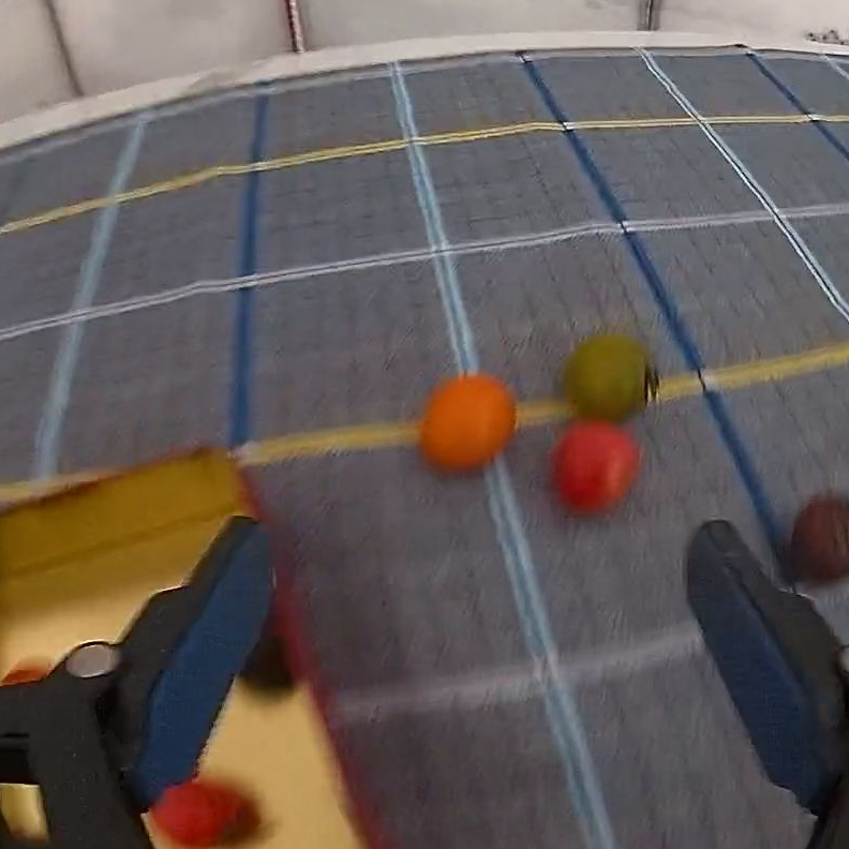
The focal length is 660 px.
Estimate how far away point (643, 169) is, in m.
0.404
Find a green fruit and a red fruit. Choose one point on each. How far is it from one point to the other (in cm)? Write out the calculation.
Green fruit: at (609, 375), depth ≈ 26.4 cm
Red fruit: at (596, 458), depth ≈ 24.2 cm
Difference across the image ≈ 3.1 cm
Depth difference = 26.4 - 24.2 = 2.2 cm
Total distance = sqrt(difference across the image^2 + depth difference^2) = sqrt(3.1^2 + 2.2^2) = 3.8 cm
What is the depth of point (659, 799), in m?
0.182
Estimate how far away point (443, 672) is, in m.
0.215
